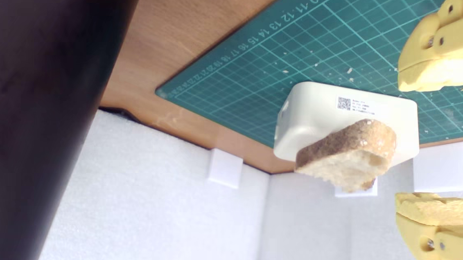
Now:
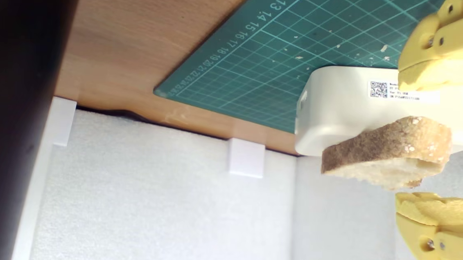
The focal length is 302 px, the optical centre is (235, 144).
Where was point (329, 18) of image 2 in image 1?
[311, 41]
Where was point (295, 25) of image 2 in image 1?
[285, 44]
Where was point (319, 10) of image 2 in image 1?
[304, 33]
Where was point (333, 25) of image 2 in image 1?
[314, 47]
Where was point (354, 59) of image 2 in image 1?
[327, 77]
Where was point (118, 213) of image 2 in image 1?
[102, 203]
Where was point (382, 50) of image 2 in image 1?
[348, 72]
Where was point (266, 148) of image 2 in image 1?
[244, 162]
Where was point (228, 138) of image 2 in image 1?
[210, 148]
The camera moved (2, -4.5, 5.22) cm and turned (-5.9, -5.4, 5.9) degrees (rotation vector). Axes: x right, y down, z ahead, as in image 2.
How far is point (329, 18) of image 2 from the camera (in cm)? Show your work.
In image 1: (311, 41)
Lens distortion: small
With the camera's turn undone = (311, 41) rotated by (5.9, 5.4, -5.9) degrees = (333, -8)
Shift in y = -8 - 18 = -26 px
Pixels from centre = -8 - 144 = -152 px
Depth = (focal length * move down - pixels from centre * move ahead) / shift = (302 * (-4.5) - (-152) * 5.22) / (-26) = (-1359 - (-793.44)) / (-26) = -565.56 / (-26) = 21.8 cm
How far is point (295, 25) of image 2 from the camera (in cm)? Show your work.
In image 1: (285, 44)
Lens distortion: small
With the camera's turn undone = (285, 44) rotated by (5.9, 5.4, -5.9) degrees = (305, -1)
Shift in y = -1 - 25 = -26 px
Pixels from centre = -1 - 144 = -145 px
Depth = (focal length * move down - pixels from centre * move ahead) / shift = (302 * (-4.5) - (-145) * 5.22) / (-26) = (-1359 - (-756.9)) / (-26) = -602.1 / (-26) = 23.2 cm
